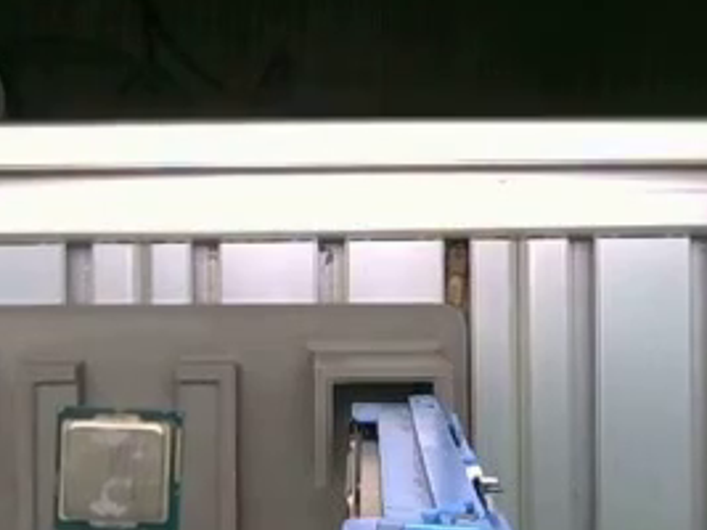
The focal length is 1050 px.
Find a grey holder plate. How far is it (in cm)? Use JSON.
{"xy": [242, 356], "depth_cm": 32.4}
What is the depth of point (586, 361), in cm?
33.8
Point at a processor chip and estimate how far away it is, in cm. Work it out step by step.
Location: (115, 473)
Endpoints: (58, 470), (179, 474)
Span in pixels = sqrt((179 - 58)^2 + (474 - 470)^2) = 121 px
Real span ≈ 3.6 cm
Depth = focal length * real span / span in pixels = 1050 * 3.6 / 121 = 31.2 cm
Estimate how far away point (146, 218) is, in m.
0.332
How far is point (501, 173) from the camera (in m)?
0.337
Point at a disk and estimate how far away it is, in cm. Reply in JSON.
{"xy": [419, 502], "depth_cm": 17.2}
